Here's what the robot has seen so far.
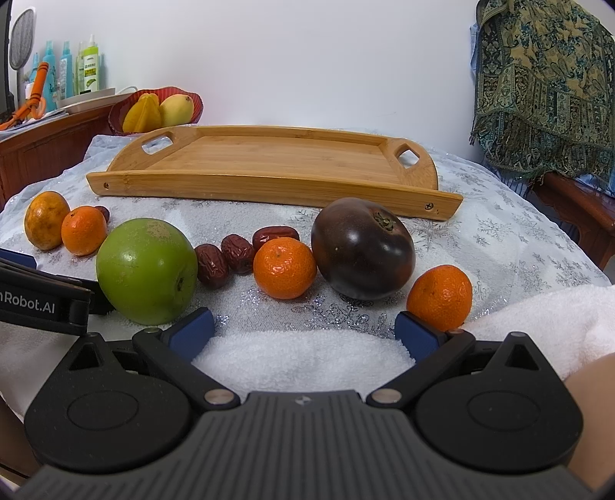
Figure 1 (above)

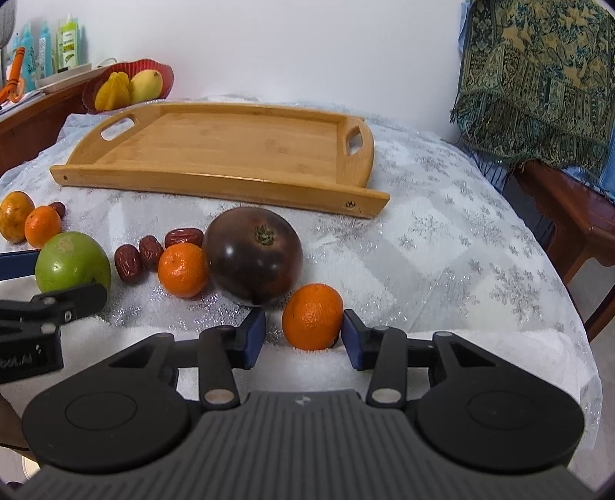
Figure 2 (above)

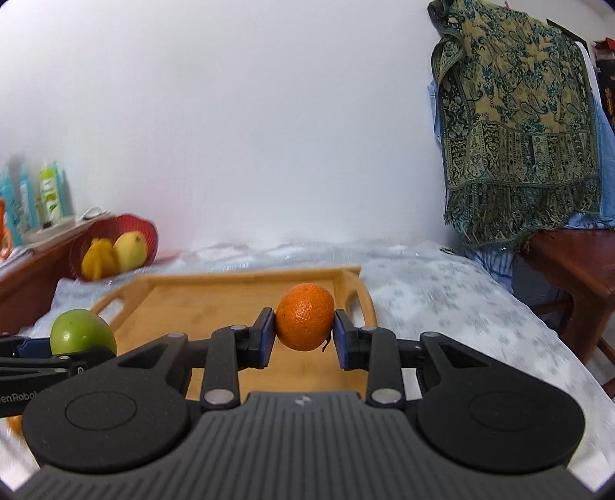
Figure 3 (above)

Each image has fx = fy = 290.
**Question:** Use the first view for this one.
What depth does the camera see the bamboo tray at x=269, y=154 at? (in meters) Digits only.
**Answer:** 0.355

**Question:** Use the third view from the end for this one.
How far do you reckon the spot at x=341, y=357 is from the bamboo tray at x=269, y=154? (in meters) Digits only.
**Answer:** 0.295

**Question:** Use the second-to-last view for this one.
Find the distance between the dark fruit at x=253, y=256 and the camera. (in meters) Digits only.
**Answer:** 0.158

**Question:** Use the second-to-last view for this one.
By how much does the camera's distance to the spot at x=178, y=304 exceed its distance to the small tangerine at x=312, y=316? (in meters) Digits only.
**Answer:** 0.032

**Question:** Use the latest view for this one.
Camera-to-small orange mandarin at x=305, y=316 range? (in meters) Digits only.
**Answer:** 0.126

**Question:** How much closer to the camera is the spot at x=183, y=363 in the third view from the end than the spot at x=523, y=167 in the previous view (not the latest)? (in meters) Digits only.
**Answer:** 0.433

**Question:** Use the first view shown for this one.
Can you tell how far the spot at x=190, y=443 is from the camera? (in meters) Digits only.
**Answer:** 0.041

